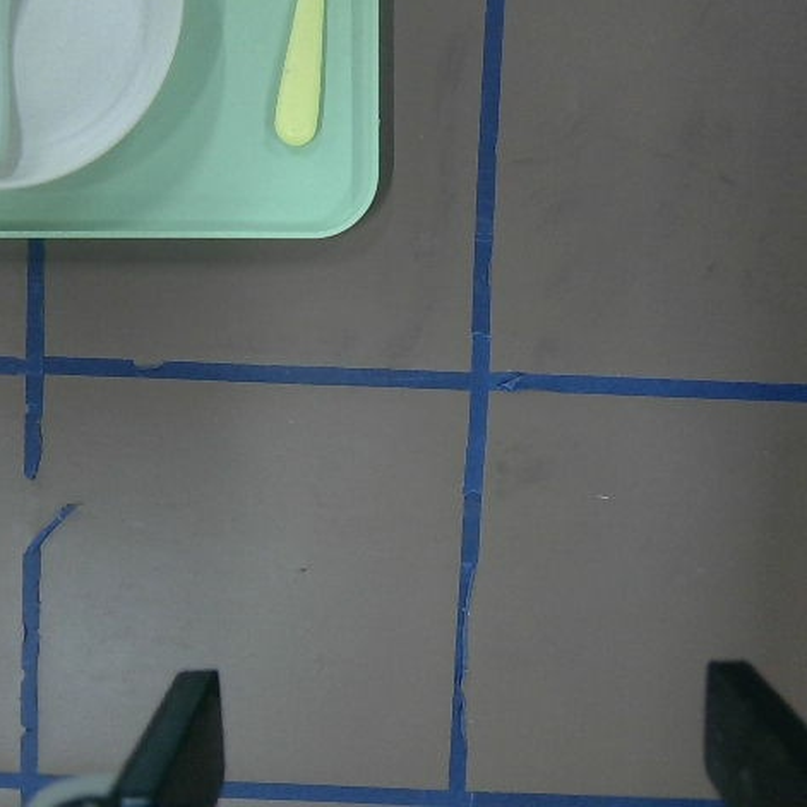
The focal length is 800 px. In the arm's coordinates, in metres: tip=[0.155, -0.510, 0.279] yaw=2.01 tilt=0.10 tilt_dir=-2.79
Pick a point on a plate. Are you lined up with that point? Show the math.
Plate: pixel (93, 43)
Spot straight below the gripper: (422, 504)
Gap right in the image ≈ -0.169 m
Gap up in the image ≈ 0.251 m
Image right, in the arm's axes = (cos(yaw), sin(yaw)) = (cos(2.01), sin(2.01)) = (-0.425, 0.905)
Image up, in the arm's axes = (-sin(yaw), cos(yaw)) = (-0.905, -0.425)
Move = gap right · image right + gap up · image up = -0.169 · (-0.425, 0.905) + 0.251 · (-0.905, -0.425) = (-0.155, -0.260) m
New position = tip + move = (0.155, -0.510) + (-0.155, -0.260) = (0.000, -0.770) m
Length of the move = √((-0.155)² + (-0.260)²) = 0.303 m
Lined up (within 0.02 m)? 0.303 ≥ 0.02, so no
